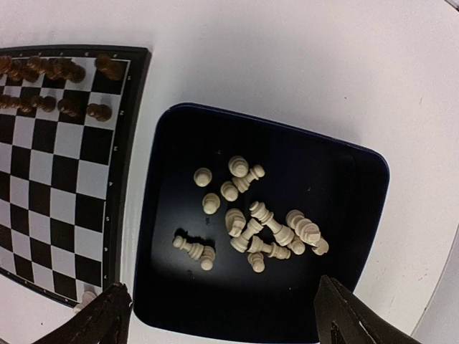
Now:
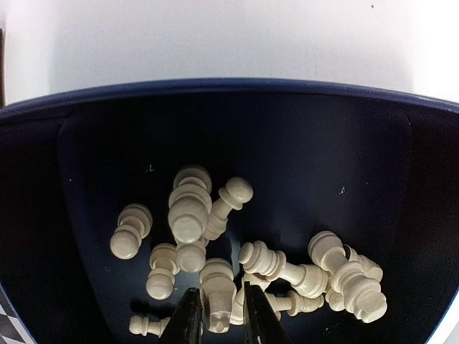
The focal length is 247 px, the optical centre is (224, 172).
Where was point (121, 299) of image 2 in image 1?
[171, 226]
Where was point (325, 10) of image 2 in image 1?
[319, 96]
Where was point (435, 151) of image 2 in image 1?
[365, 177]
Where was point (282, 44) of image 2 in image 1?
[293, 110]
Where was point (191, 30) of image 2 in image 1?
[254, 94]
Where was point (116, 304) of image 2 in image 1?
[166, 229]
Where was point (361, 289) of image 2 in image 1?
[308, 227]
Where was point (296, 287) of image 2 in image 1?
[275, 234]
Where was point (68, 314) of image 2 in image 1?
[148, 215]
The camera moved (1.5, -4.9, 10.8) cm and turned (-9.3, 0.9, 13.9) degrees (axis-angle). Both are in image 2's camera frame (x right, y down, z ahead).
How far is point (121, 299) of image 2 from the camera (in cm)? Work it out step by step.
Match in image 1: (171, 226)
Lens distortion: too large to triangulate
Depth ≈ 12.0 cm
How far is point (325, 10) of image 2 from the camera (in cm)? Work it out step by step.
Match in image 1: (319, 96)
Lens distortion: too large to triangulate
Depth ≈ 9.2 cm
